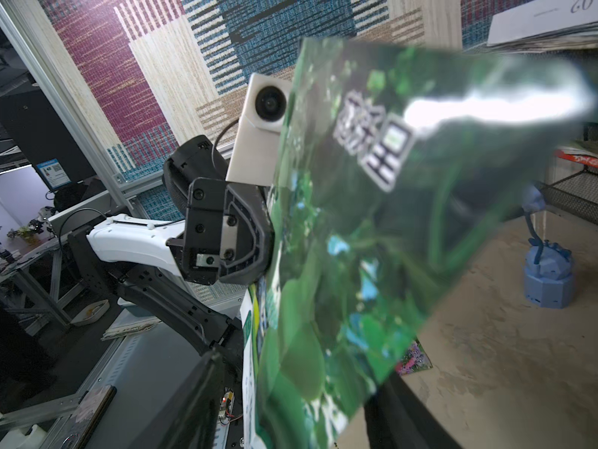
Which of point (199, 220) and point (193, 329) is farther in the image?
point (193, 329)

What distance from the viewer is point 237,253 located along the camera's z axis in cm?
16.8

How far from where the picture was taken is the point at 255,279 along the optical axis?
0.14 metres

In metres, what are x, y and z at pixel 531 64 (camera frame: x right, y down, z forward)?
(0.031, -0.020, 0.034)

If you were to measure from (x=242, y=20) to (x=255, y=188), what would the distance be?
52.5cm

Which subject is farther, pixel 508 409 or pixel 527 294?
pixel 527 294

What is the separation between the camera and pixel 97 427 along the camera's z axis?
0.55 metres

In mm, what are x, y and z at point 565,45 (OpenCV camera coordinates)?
(320, -201, 313)

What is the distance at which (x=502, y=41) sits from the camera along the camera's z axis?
400 millimetres

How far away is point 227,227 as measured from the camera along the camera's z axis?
6.59 inches

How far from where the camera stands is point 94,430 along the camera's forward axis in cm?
54.3

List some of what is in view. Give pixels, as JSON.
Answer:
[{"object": "seed bag", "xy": [362, 232]}]

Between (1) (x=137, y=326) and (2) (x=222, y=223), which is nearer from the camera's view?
(2) (x=222, y=223)

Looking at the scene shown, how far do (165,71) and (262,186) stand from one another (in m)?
0.54

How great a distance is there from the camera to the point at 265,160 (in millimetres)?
183

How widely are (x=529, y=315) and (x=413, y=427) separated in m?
0.55

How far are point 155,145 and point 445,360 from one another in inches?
29.27

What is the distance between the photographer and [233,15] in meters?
0.52
